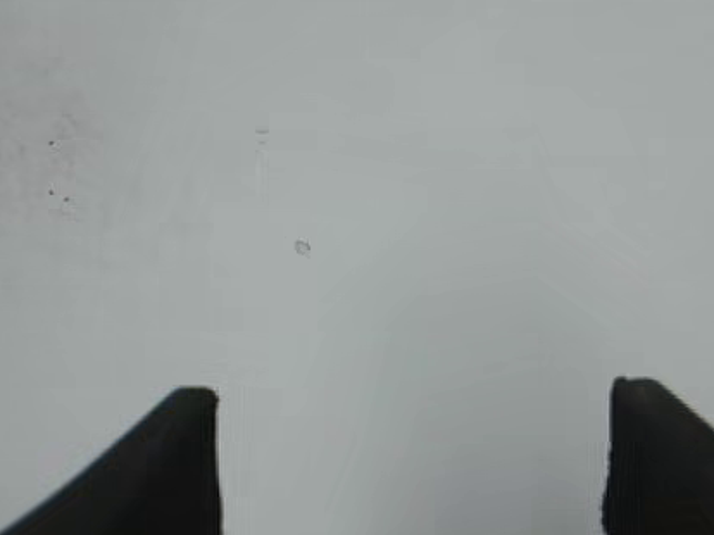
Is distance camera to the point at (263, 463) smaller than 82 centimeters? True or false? True
